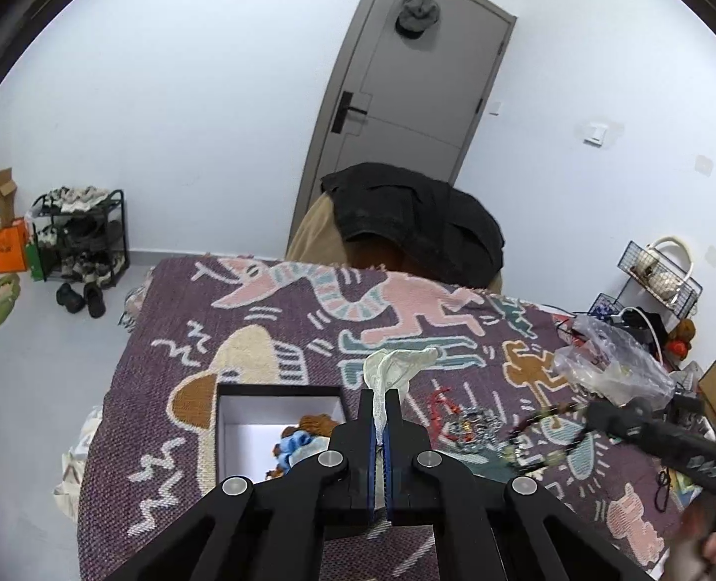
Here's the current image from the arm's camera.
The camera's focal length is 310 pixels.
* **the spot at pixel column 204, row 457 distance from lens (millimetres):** 206
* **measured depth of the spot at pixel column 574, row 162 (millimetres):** 940
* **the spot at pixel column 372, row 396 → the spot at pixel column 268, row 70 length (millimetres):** 1625
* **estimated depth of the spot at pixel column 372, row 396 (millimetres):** 109
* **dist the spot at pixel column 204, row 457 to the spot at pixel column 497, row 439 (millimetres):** 311
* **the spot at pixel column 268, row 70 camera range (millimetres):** 1181
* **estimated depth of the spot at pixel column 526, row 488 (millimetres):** 55
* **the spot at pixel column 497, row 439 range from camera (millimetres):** 301
